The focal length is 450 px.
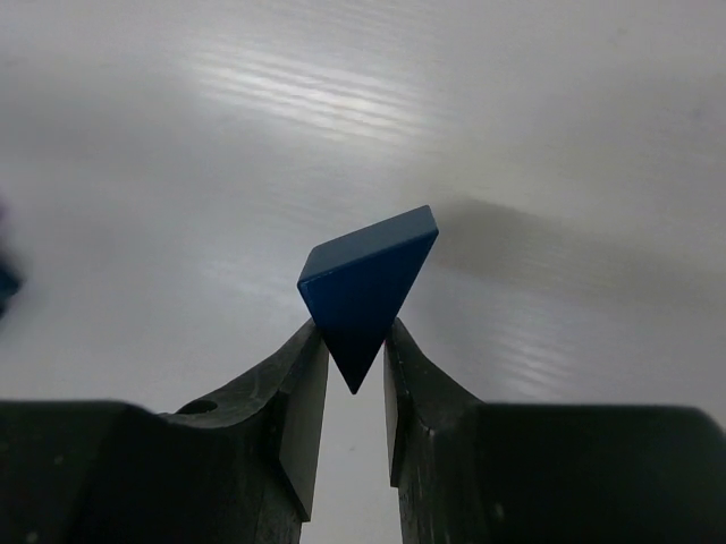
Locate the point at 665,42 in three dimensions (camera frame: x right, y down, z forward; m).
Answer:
(0.102, -0.079, 0.153)

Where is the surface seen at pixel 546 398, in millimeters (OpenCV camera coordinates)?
(78, 58, 199)

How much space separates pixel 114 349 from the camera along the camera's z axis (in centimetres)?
25.6

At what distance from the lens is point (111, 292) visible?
24.4 cm

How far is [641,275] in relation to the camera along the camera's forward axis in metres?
0.176

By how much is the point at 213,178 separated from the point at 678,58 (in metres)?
0.193

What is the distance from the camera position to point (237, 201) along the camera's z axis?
0.210m

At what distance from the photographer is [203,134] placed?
0.205 m

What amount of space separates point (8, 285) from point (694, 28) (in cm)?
32.6

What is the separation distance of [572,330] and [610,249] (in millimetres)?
37

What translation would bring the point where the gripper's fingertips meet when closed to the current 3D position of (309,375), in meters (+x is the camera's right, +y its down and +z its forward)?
(-0.010, 0.007, -0.040)

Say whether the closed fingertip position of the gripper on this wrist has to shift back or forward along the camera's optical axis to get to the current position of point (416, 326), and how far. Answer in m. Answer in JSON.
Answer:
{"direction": "forward", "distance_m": 0.056}

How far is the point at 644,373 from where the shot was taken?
18.6cm

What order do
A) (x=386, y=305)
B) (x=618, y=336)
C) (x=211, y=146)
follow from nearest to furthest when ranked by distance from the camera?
1. (x=386, y=305)
2. (x=618, y=336)
3. (x=211, y=146)

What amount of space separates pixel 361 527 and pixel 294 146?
0.207 meters

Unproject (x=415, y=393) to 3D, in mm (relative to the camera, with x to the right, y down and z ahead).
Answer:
(8, 23, 82)

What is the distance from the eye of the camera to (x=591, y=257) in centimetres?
17.8

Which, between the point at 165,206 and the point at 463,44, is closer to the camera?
the point at 463,44

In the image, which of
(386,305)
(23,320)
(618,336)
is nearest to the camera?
(386,305)

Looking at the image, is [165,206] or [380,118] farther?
[165,206]

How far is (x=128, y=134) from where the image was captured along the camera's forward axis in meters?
0.214

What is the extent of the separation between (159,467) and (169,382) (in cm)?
23.4

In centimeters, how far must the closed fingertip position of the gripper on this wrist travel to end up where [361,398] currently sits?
8.7

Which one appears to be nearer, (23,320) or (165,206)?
(165,206)

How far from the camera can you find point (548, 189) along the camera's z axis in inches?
6.91

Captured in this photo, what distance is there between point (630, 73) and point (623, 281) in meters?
0.078

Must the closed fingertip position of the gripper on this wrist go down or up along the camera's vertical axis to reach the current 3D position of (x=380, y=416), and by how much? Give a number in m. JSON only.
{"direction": "down", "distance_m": 0.055}
